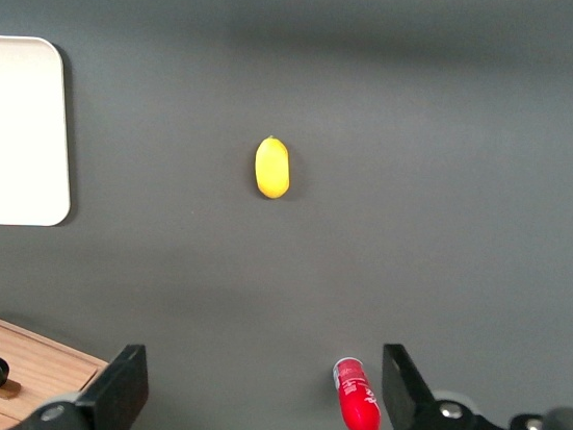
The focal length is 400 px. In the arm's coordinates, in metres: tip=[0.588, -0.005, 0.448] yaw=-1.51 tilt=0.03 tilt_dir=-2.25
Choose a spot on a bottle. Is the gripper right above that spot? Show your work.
Bottle: at (360, 410)
Going straight down, the gripper lands at: (272, 204)
Error right in the picture ≈ 0.110 m
Error up in the picture ≈ -0.259 m
Picture right, in the arm's axes = (cos(yaw), sin(yaw)) = (cos(-1.51), sin(-1.51)) = (0.061, -0.998)
Picture up, in the arm's axes = (-sin(yaw), cos(yaw)) = (0.998, 0.061)
Move = error right × picture right + error up × picture up = 0.110 × (0.061, -0.998) + (-0.259) × (0.998, 0.061) = (-0.252, -0.126) m
Target = tip + move = (0.588, -0.005) + (-0.252, -0.126) = (0.336, -0.131) m
Distance to move = √((-0.252)² + (-0.126)²) = 0.282 m
Lined up (within 0.02 m)? 0.282 ≥ 0.02, so no
